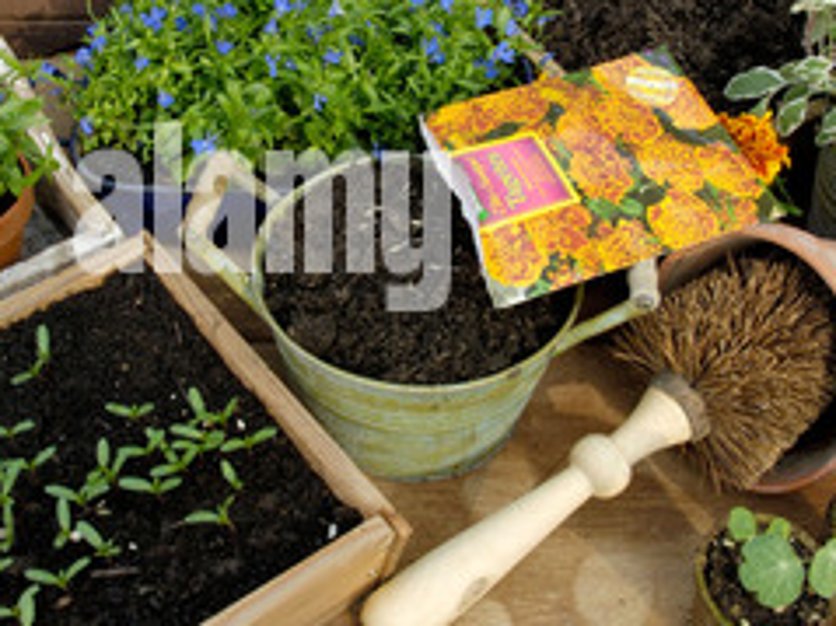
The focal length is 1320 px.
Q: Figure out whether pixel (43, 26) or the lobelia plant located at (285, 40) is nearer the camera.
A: lobelia plant located at (285, 40)
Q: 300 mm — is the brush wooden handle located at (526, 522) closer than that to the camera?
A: no
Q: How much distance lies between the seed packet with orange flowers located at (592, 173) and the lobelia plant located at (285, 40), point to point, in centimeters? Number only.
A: 16.7
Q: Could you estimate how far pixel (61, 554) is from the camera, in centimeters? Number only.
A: 55.6
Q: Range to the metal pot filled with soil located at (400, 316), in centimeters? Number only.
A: 60.9
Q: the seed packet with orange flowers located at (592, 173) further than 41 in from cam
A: no
